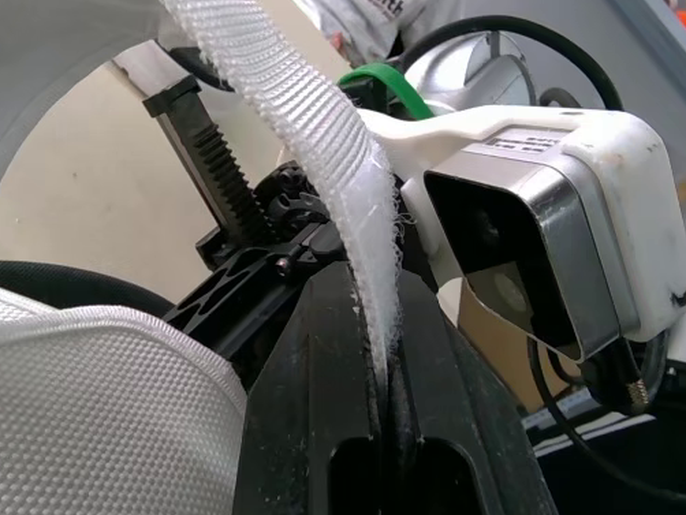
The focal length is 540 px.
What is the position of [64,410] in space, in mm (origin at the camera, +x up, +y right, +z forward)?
(-24, -44, 83)

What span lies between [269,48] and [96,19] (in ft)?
0.079

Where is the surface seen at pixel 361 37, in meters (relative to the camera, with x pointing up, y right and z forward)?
(0.418, 0.035, 1.012)

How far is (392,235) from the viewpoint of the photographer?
8.0 cm

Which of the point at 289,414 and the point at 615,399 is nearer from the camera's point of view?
the point at 289,414

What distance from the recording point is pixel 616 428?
0.929ft

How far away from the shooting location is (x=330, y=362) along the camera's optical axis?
0.216ft

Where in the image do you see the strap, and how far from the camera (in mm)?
[321, 155], 69 mm

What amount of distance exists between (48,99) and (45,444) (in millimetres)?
56

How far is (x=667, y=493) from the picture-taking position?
0.882 ft

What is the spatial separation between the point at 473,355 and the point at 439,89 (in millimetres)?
123

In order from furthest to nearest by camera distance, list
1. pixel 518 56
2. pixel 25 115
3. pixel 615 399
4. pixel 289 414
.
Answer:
pixel 518 56 → pixel 615 399 → pixel 25 115 → pixel 289 414

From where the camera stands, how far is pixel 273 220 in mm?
152

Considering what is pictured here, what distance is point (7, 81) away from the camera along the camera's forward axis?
0.253ft

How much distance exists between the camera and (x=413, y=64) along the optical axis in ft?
0.598

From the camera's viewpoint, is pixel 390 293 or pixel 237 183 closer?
pixel 390 293

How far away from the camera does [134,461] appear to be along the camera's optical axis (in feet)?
0.280
